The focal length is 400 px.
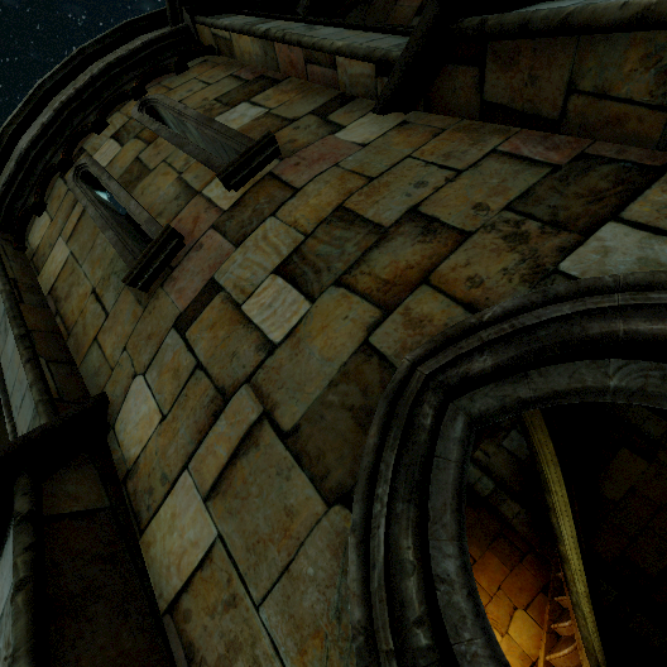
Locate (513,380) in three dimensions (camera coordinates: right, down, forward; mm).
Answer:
(730, 194, 1595)

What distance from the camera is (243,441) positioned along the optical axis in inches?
77.1

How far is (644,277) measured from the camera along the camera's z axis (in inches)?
52.5

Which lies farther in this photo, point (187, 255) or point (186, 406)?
point (187, 255)

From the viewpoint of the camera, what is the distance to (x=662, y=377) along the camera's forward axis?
139 centimetres

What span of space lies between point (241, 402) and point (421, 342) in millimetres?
962

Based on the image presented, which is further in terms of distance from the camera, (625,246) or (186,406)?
(186,406)

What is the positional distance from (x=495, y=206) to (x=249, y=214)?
1.65 metres

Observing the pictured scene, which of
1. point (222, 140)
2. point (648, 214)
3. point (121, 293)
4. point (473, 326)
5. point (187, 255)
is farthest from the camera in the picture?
point (222, 140)

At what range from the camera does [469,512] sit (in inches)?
373

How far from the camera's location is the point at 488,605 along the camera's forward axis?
823 cm

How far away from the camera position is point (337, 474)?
1594 millimetres

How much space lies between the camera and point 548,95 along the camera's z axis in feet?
7.19

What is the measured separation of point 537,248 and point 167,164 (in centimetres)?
330

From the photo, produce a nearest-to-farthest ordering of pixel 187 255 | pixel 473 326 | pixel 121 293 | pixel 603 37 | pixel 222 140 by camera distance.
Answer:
1. pixel 473 326
2. pixel 603 37
3. pixel 187 255
4. pixel 121 293
5. pixel 222 140

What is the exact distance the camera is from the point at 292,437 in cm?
179

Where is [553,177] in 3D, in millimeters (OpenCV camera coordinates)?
(1111, -781, 2011)

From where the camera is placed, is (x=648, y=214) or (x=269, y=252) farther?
(x=269, y=252)

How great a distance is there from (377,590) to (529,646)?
9.20 m

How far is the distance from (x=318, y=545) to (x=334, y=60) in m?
3.64

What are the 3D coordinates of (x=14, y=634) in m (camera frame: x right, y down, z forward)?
(-1.24, 1.17, 1.59)

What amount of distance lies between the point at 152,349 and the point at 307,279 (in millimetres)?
1297

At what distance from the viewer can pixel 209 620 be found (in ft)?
5.76
